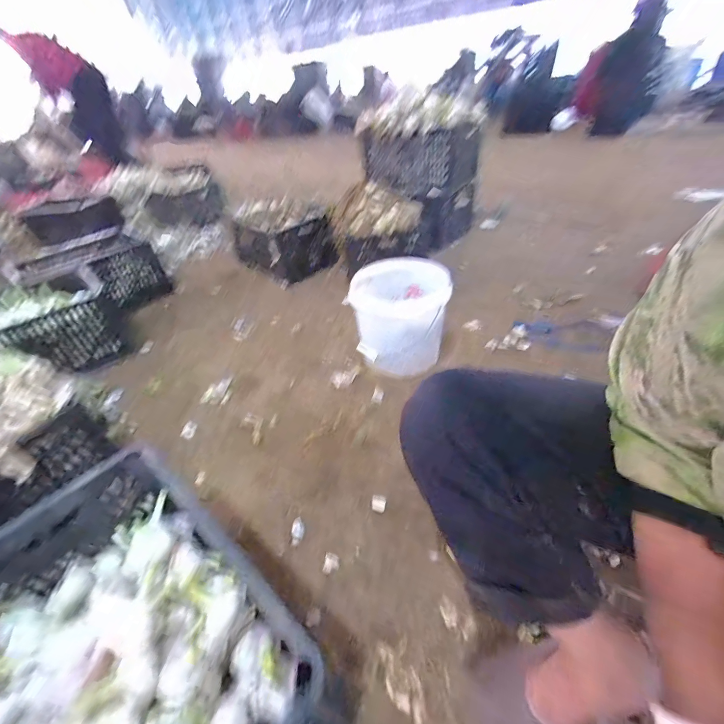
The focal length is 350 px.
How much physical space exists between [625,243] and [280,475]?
5.540 feet

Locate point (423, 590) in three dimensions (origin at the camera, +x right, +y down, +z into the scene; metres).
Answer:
(0.096, 0.360, 0.545)

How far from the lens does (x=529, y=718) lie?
40.8 cm

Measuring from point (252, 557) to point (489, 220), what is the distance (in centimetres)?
186.0

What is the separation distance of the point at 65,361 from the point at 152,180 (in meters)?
1.808

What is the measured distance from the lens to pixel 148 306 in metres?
1.344

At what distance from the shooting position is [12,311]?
109.6cm

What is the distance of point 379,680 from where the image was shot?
467 millimetres

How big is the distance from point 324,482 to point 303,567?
0.158 meters

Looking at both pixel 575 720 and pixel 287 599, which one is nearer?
pixel 575 720

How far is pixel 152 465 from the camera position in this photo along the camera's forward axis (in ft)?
1.709

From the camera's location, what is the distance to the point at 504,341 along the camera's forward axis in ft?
3.293

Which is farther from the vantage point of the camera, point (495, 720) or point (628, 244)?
point (628, 244)

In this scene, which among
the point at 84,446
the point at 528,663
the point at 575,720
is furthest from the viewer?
the point at 84,446

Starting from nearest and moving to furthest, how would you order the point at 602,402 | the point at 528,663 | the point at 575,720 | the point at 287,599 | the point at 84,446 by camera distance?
the point at 602,402
the point at 575,720
the point at 528,663
the point at 287,599
the point at 84,446

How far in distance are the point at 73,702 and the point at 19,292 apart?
125.4 centimetres

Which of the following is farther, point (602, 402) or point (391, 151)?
point (391, 151)

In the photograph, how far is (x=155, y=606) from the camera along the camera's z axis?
452 mm

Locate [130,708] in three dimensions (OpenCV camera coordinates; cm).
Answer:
(-25.3, 37.9, 37.8)

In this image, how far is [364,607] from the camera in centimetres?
53.8

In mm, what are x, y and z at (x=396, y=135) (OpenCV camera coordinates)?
(140, -930, 1421)

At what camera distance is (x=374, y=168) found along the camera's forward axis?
64.41 inches

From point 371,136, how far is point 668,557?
66.16 inches
